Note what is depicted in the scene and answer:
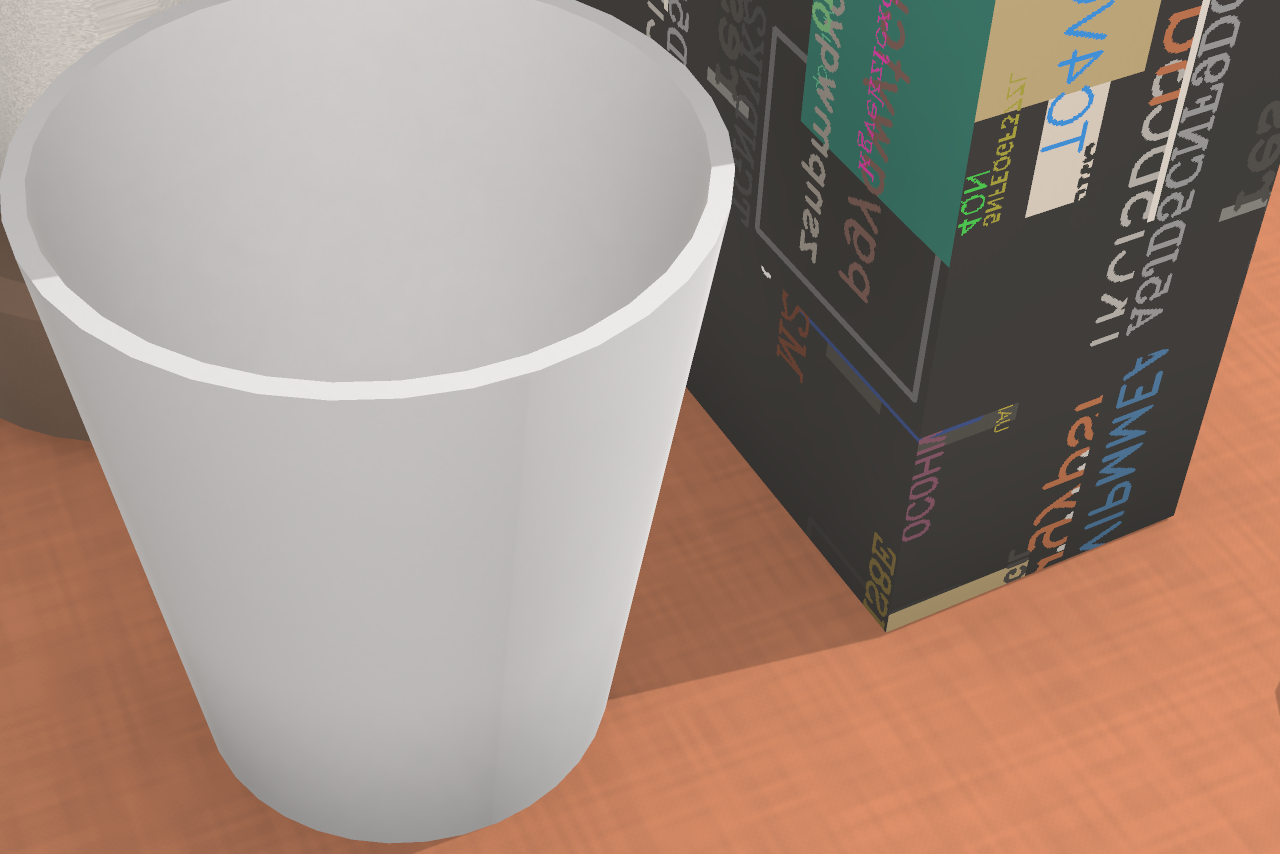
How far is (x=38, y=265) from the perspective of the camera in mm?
240

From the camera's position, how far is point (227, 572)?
10.13 inches

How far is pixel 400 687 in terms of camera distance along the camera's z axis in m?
0.27

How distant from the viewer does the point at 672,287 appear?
0.24 m

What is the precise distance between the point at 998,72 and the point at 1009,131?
11mm

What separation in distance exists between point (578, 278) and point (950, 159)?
61 mm

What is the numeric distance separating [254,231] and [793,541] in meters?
0.11

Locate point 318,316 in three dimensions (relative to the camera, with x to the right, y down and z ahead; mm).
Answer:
(-50, -17, 318)

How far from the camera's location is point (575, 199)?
0.984ft

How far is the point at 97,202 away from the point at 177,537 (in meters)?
0.05

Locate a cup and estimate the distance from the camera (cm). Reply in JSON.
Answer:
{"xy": [380, 241], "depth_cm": 31.4}

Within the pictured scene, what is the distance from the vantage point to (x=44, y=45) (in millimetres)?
322

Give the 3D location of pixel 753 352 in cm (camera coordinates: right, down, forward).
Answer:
(1.9, -1.3, 34.9)

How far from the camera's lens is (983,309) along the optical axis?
29.5cm

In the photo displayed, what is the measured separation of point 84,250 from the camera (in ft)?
0.90

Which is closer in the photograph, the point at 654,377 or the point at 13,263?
the point at 654,377

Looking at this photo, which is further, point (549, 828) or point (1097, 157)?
point (549, 828)

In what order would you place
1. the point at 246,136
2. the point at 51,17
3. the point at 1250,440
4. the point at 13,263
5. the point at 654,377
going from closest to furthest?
1. the point at 654,377
2. the point at 246,136
3. the point at 51,17
4. the point at 13,263
5. the point at 1250,440
